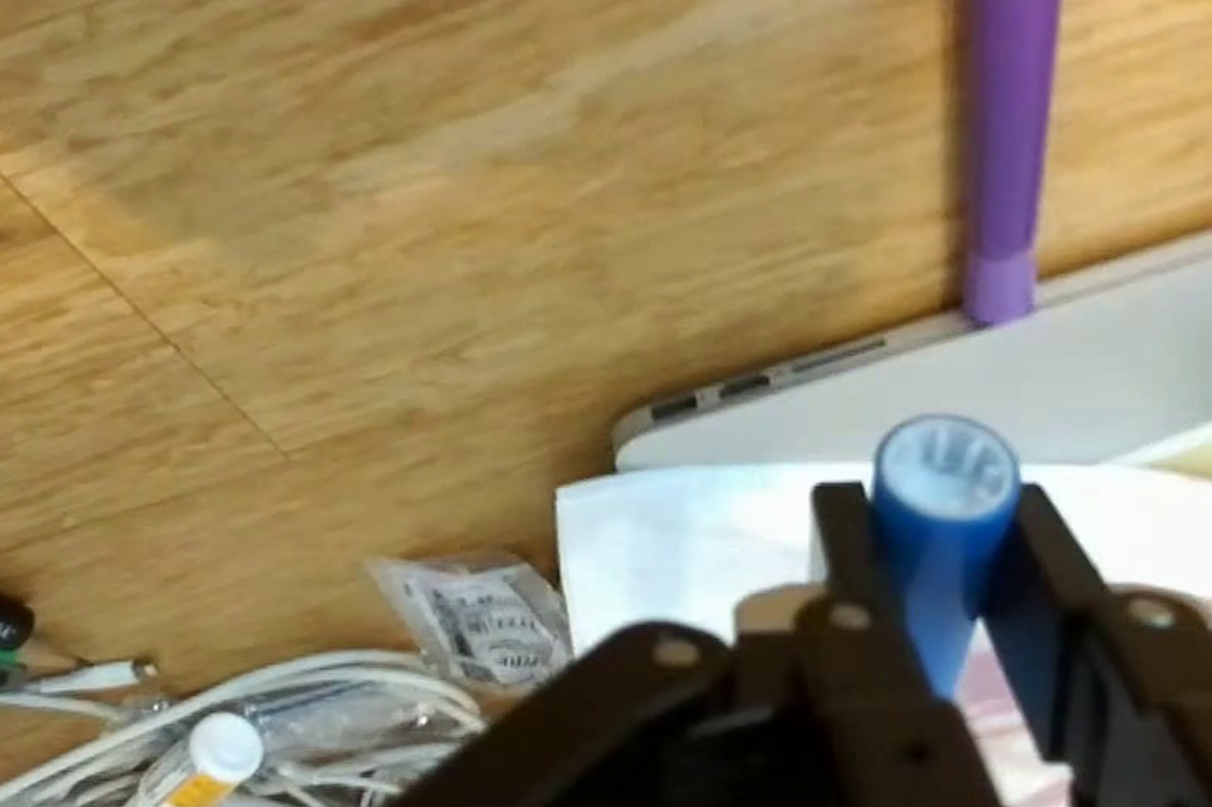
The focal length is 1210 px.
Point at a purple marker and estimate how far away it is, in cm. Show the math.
Position in the image: (1016, 98)
Endpoints: (958, 97), (1050, 103)
Size in the image = sqrt((1050 - 958)**2 + (103 - 97)**2) = 92 px
Physical size ~ 1.9 cm
Distance = focal length * physical size / size in the image = 1210 * 1.9 / 92 = 25.0 cm
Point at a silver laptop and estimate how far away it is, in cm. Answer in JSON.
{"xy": [1184, 339], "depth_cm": 33.4}
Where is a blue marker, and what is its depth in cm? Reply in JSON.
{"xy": [944, 571], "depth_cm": 15.4}
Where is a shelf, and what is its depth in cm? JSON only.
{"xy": [356, 240], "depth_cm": 26.3}
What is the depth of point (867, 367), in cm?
31.7
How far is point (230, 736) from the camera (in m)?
0.413
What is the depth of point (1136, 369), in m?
0.339
